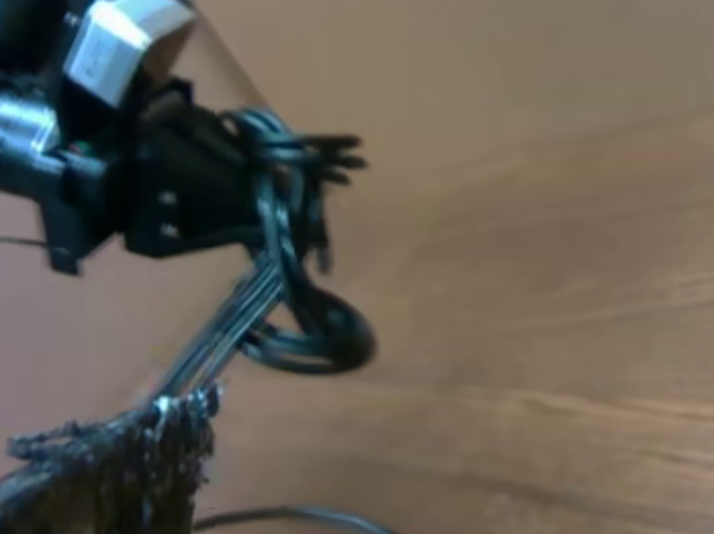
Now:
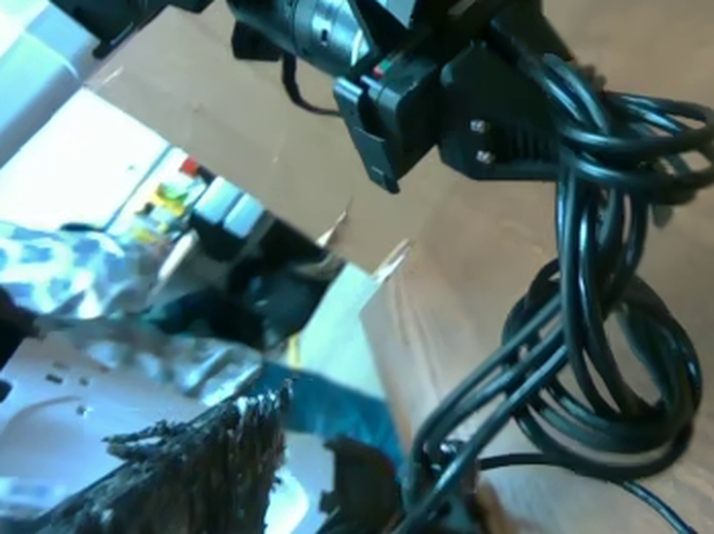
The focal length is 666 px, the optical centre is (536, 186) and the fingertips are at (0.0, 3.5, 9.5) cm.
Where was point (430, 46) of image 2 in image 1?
[117, 141]
